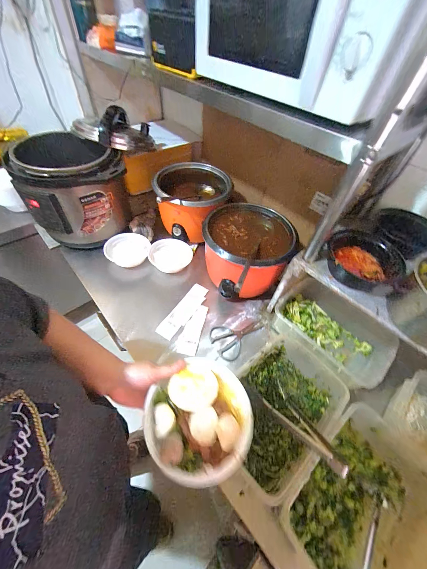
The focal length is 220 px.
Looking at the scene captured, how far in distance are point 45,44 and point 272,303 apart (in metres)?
1.458

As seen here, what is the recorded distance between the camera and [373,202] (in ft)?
2.129

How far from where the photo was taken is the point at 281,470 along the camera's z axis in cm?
45.2

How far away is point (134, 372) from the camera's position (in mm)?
369

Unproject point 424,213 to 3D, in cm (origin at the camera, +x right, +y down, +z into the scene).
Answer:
(55.3, -18.7, 58.1)

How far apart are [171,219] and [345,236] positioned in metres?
0.585

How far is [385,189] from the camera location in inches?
23.86

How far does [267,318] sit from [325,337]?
0.196 m

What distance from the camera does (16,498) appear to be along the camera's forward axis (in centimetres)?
19.8

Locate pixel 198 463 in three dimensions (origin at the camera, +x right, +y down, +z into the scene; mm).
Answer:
(-21, 255, 314)

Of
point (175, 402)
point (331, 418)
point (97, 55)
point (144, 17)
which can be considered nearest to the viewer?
point (175, 402)

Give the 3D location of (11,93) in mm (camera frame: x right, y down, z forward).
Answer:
(-976, -927, 1072)

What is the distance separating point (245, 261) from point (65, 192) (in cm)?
58.1

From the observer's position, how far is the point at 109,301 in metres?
0.825

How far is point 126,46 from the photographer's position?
2.290ft

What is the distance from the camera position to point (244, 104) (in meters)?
0.501

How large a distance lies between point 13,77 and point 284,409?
1789 millimetres

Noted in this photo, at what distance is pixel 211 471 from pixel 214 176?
3.059ft

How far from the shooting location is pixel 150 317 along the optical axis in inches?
31.81

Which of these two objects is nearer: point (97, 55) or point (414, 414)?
point (414, 414)

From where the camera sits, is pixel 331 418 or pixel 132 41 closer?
pixel 331 418

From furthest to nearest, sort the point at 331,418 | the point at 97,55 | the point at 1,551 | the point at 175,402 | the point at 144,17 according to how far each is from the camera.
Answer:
the point at 97,55, the point at 144,17, the point at 331,418, the point at 175,402, the point at 1,551

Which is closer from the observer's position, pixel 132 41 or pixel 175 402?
pixel 175 402
